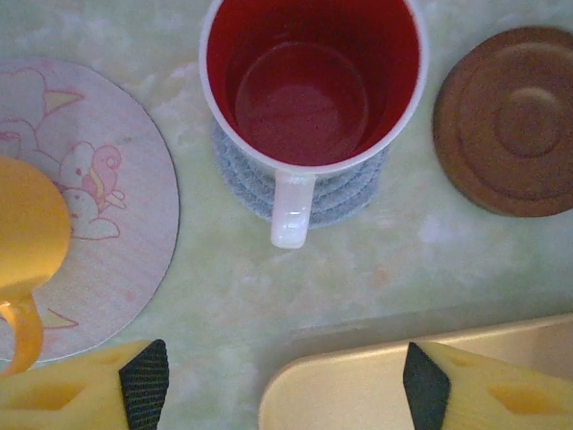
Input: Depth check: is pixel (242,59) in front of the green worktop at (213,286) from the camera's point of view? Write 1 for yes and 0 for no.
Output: 1
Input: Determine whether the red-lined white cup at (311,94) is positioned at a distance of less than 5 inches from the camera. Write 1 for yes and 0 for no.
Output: 0
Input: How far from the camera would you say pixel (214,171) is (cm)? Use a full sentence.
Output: Seen from the camera, pixel (214,171) lies at a depth of 22 centimetres.
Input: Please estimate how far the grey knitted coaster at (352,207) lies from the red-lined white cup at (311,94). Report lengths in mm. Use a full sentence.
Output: distance from the grey knitted coaster at (352,207) to the red-lined white cup at (311,94) is roughly 70 millimetres
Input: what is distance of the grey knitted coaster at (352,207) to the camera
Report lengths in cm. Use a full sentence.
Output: The estimated depth of the grey knitted coaster at (352,207) from the camera is 22 centimetres.
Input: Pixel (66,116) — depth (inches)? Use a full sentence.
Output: The estimated depth of pixel (66,116) from the camera is 9 inches.
